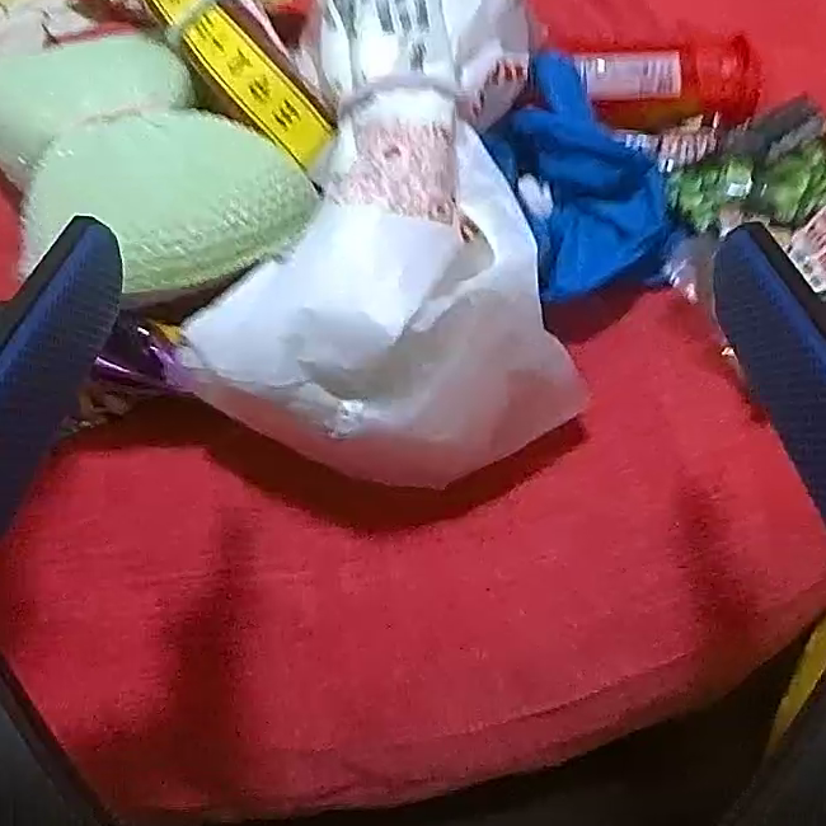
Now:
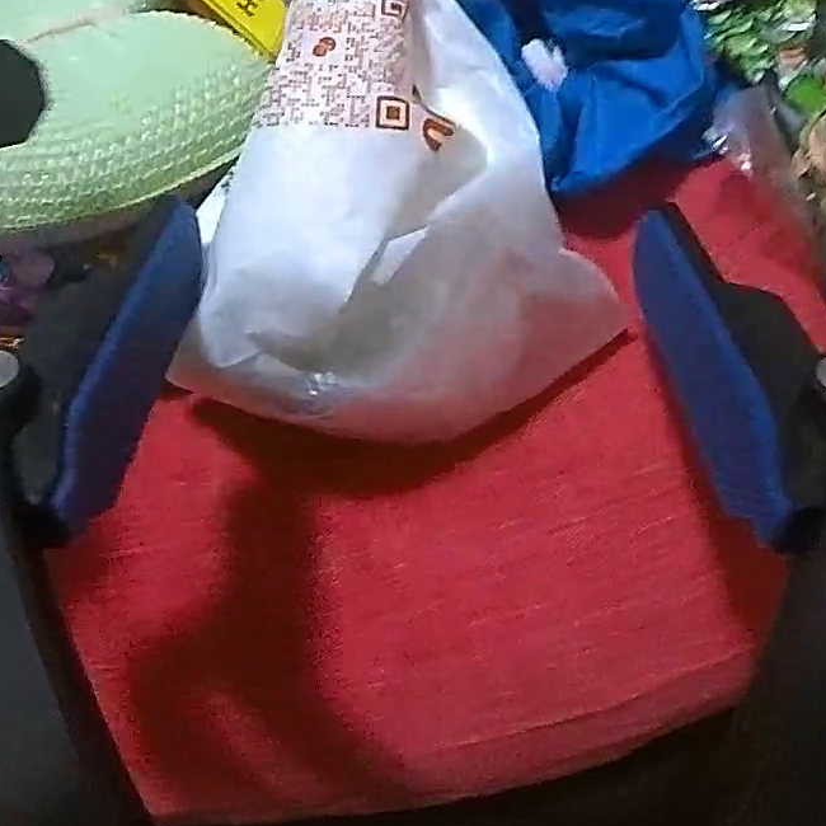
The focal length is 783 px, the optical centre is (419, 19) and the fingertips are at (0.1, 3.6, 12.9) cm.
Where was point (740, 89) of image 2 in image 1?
[689, 236]
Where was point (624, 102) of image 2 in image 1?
[598, 234]
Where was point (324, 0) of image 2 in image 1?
[389, 119]
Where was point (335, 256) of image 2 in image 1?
[388, 306]
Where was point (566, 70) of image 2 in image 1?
[552, 204]
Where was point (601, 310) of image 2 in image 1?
[567, 393]
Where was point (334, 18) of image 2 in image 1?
[399, 133]
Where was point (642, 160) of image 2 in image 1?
[609, 283]
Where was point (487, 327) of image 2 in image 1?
[485, 389]
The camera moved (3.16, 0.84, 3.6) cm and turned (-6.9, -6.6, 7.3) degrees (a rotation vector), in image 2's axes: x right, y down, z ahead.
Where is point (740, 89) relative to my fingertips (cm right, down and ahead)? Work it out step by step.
In image 1: (689, 236)
Lens distortion: too large to triangulate
Estimated depth ~ 14.2 cm
Right of the camera ~ 6.2 cm
Down from the camera ~ 1.4 cm
Offset = (right, down, depth) - fingertips = (6.2, 1.4, 14.2) - (0.1, 3.6, 12.9) = (6.1, -2.2, 1.3) cm
Between the fingers? no
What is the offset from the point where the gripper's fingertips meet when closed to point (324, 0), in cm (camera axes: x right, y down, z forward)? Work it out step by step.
In image 1: (389, 119)
Lens distortion: small
Corrected for the turn = (389, 119) rotated by (6.9, 6.6, -7.3) degrees = (486, 22)
Parallax in x = 486 - 324 = 162 px
Pixels from centre = 486 - 419 = 67 px
Depth = (focal length * move right - pixels from centre * move ahead) / parallax = (783 * 3.16 - 67 * 3.6) / 162 = (2474.28 - 241.2) / 162 = 2233.08 / 162 = 13.8 cm
Right of the camera = (x - centre x) * depth / focal length = (324 - 419) * 13.8 / 783 = -1.7 cm
Down from the camera = (y - centre y) * depth / focal length = (0 - 19) * 13.8 / 783 = -0.3 cm
Offset = (right, down, depth) - fingertips = (-1.7, -0.3, 13.8) - (0.1, 3.6, 12.9) = (-1.8, -3.9, 0.9) cm
Between the fingers? no
